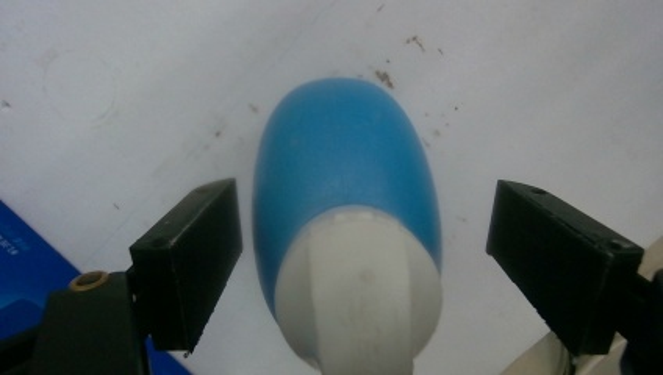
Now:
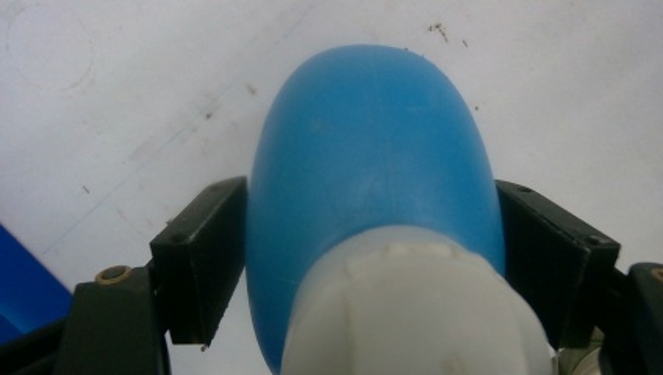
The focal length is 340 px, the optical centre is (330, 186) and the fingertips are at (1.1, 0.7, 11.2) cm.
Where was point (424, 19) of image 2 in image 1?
[401, 33]
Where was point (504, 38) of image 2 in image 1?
[475, 43]
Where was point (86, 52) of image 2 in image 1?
[110, 87]
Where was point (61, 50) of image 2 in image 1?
[89, 88]
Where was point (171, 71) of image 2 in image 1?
[182, 97]
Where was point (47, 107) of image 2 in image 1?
[80, 137]
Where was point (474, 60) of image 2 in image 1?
[450, 65]
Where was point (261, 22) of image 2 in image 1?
[258, 49]
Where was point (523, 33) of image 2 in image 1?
[492, 37]
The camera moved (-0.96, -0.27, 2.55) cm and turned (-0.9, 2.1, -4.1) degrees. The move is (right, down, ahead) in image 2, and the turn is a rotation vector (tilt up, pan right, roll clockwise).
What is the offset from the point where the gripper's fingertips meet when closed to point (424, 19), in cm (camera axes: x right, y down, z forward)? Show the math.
Match in image 1: (401, 33)
Lens distortion: small
Corrected for the turn = (401, 33) rotated by (0.9, -2.1, 4.1) degrees = (399, 33)
Shift in x = 399 - 424 = -25 px
Pixels from centre = 399 - 330 = 69 px
Depth = (focal length * move right - pixels from centre * move ahead) / shift = (340 * (-0.96) - 69 * 2.55) / (-25) = (-326.4 - 175.95) / (-25) = -502.35 / (-25) = 20.1 cm
Right of the camera = (x - centre x) * depth / focal length = (424 - 330) * 20.1 / 340 = 5.6 cm
Down from the camera = (y - centre y) * depth / focal length = (19 - 186) * 20.1 / 340 = -9.9 cm
Offset = (right, down, depth) - fingertips = (5.6, -9.9, 20.1) - (1.1, 0.7, 11.2) = (4.5, -10.6, 8.9) cm
Between the fingers? no
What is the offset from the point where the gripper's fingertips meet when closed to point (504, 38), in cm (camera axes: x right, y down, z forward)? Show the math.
Match in image 1: (475, 43)
Lens distortion: small
Corrected for the turn = (475, 43) rotated by (0.9, -2.1, 4.1) degrees = (471, 49)
Shift in x = 471 - 504 = -33 px
Pixels from centre = 471 - 330 = 141 px
Depth = (focal length * move right - pixels from centre * move ahead) / shift = (340 * (-0.96) - 141 * 2.55) / (-33) = (-326.4 - 359.55) / (-33) = -685.95 / (-33) = 20.8 cm
Right of the camera ~ 10.8 cm
Down from the camera ~ -9.2 cm
Offset = (right, down, depth) - fingertips = (10.8, -9.2, 20.8) - (1.1, 0.7, 11.2) = (9.7, -9.9, 9.6) cm
Between the fingers? no
